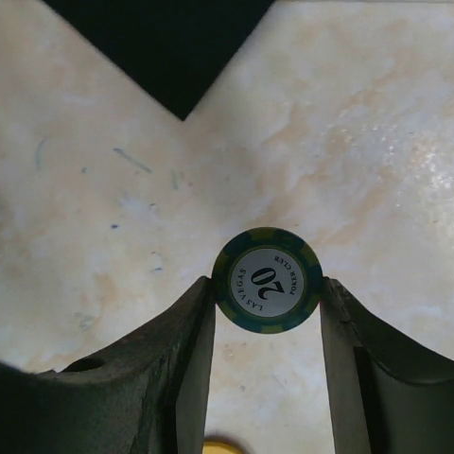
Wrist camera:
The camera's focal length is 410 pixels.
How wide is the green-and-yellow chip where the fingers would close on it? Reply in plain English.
I'd put it at 38 mm.
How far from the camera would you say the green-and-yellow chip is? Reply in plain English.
That's 143 mm.
